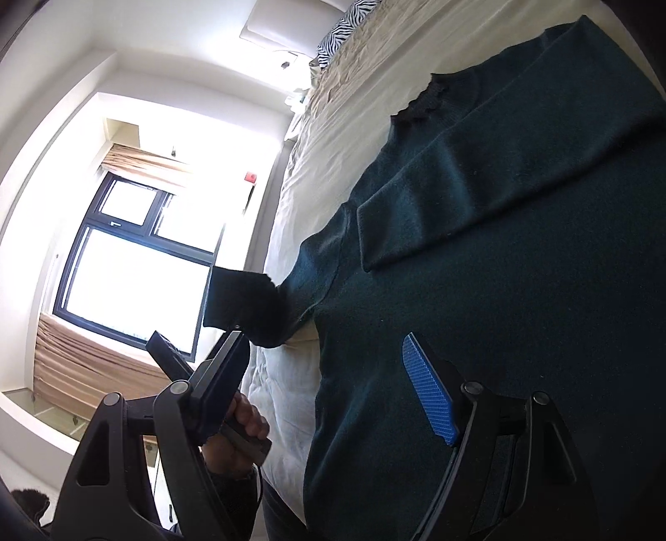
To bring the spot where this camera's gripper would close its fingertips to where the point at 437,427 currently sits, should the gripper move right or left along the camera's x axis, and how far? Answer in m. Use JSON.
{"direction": "right", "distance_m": 0.034}

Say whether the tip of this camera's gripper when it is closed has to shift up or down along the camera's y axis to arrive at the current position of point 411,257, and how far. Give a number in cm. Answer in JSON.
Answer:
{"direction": "up", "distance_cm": 4.7}

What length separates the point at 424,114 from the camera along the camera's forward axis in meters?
0.24

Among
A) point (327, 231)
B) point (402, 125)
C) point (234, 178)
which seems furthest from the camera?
point (234, 178)

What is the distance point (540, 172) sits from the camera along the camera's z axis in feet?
0.36

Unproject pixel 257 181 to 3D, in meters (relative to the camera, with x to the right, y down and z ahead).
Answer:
(-0.722, -0.858, 2.317)

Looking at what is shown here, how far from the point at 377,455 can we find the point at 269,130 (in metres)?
2.18

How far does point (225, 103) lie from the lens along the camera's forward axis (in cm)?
166.8

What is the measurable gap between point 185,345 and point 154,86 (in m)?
2.33

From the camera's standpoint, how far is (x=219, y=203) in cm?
236.7

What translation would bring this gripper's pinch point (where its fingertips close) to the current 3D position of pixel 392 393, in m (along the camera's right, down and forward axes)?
(0.050, 0.067, 0.063)

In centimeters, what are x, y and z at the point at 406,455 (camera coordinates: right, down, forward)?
(5.7, 14.1, 15.2)

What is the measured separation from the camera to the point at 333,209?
41.0cm

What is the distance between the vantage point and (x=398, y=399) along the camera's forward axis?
18.5 cm

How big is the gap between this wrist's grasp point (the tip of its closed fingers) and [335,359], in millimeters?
151

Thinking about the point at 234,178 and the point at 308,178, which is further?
the point at 234,178

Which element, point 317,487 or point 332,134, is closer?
point 317,487

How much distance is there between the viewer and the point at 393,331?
0.21 m

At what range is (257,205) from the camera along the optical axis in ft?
5.58

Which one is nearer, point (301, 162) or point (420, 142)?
point (420, 142)

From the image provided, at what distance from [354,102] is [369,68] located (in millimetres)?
136

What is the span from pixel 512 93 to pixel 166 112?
230.1cm

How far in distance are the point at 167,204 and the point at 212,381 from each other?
2741 millimetres

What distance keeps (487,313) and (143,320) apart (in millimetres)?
2491

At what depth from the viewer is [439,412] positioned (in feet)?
0.23

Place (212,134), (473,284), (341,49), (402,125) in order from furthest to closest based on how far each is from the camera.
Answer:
(212,134) → (341,49) → (402,125) → (473,284)

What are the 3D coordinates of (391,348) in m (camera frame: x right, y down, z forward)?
(0.051, 0.068, 0.209)
